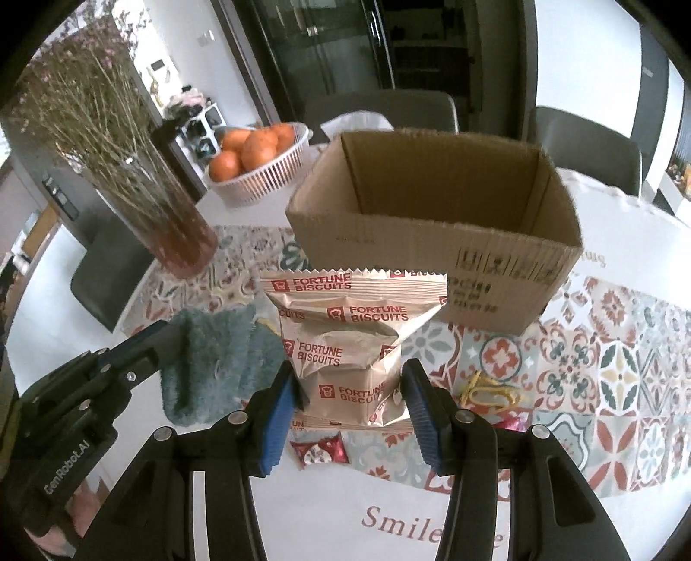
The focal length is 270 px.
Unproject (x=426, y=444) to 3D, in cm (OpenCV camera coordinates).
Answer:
(2.6, 4.9, 7.7)

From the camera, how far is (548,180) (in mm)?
187

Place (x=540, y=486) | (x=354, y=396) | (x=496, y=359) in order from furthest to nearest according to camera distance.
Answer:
(x=496, y=359), (x=354, y=396), (x=540, y=486)

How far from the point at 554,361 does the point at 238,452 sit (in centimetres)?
31.0

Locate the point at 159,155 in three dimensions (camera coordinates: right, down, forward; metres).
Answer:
(-0.302, -0.226, 0.298)

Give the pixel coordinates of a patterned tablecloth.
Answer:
(626, 375)

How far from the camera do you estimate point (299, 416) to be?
4.37 inches

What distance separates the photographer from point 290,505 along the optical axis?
211 mm

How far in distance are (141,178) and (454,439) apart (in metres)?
0.45

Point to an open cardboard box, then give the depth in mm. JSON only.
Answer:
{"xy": [432, 246], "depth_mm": 186}

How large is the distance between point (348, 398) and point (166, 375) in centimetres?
10.3

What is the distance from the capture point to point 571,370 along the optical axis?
0.21 m

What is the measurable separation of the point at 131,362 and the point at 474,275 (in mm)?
234

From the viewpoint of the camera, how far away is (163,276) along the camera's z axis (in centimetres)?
45.9

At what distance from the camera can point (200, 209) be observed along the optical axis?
56.3 centimetres

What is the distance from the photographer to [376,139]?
0.866ft

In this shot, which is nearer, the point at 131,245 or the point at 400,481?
the point at 400,481

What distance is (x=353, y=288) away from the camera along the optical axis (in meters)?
0.09

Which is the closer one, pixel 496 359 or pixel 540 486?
pixel 540 486

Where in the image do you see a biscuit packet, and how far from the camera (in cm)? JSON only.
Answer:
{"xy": [345, 336], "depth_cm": 9.6}
